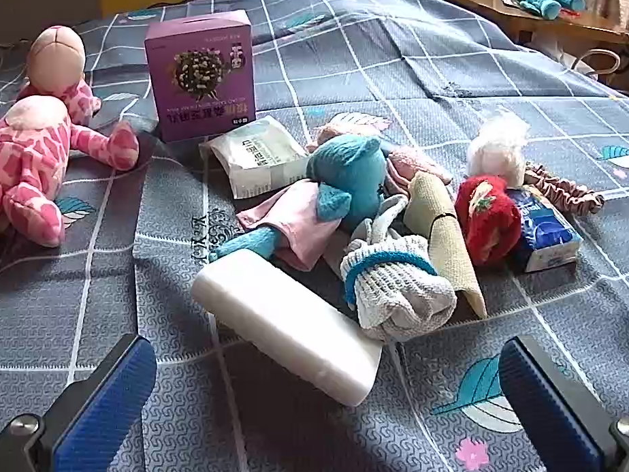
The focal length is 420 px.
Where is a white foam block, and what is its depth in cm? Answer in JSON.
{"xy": [261, 303], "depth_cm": 19.0}
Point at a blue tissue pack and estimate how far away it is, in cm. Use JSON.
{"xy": [549, 242], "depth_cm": 26.6}
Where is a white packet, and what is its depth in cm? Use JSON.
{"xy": [261, 159], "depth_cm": 36.0}
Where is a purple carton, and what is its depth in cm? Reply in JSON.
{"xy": [197, 57], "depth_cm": 36.1}
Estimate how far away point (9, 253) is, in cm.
28.4
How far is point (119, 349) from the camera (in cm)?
9.7
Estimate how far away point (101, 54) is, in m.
0.622
